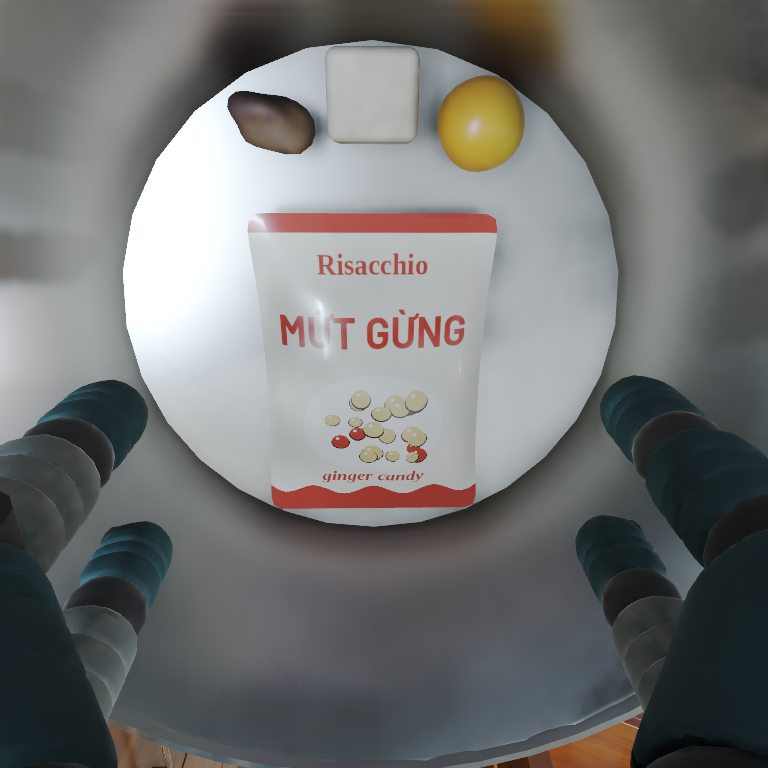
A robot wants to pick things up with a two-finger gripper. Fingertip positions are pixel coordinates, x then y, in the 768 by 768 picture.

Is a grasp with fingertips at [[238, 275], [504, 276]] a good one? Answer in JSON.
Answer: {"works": true}

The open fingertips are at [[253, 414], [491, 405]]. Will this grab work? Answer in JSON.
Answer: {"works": true}

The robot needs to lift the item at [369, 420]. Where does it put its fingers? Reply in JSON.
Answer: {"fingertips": [[248, 369], [496, 371]]}

